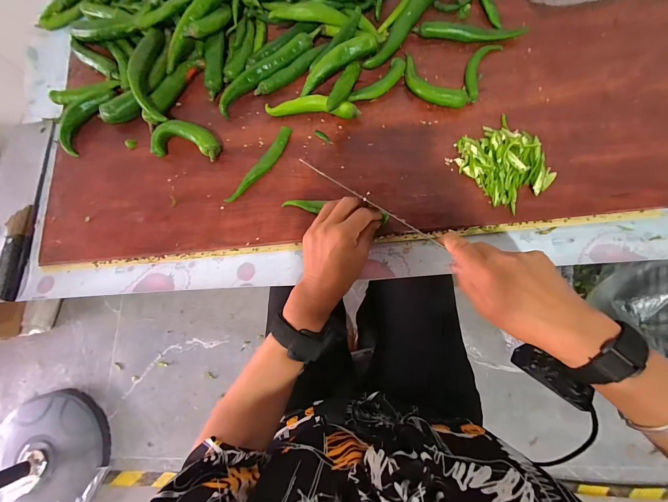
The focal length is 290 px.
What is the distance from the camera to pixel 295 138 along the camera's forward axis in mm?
411

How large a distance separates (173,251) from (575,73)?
23.53 inches

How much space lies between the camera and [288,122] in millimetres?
419

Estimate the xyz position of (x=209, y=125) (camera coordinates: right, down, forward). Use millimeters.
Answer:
(-185, -186, 429)

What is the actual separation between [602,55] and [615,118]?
9.3cm

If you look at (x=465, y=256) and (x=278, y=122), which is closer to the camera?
(x=465, y=256)

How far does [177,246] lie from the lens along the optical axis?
15.35 inches

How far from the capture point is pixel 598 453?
32.18 inches

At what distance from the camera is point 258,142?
0.42m

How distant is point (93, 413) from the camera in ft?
3.50

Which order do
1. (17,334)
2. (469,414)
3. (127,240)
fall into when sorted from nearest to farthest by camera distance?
(127,240) → (469,414) → (17,334)

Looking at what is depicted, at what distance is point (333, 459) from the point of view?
243 millimetres

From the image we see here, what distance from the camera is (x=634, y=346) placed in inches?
9.07

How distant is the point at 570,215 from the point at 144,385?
4.194ft

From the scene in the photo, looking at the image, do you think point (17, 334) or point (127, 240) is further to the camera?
point (17, 334)

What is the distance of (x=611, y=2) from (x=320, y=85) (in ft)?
1.37

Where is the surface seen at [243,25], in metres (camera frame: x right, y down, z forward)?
(-0.137, -0.341, 0.439)

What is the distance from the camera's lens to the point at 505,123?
1.274 ft

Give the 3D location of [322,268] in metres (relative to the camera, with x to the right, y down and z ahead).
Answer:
(-0.013, 0.019, 0.320)

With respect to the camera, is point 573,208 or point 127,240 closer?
point 573,208

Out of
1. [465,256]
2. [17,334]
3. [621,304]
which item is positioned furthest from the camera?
[17,334]

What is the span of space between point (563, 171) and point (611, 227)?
8.9cm
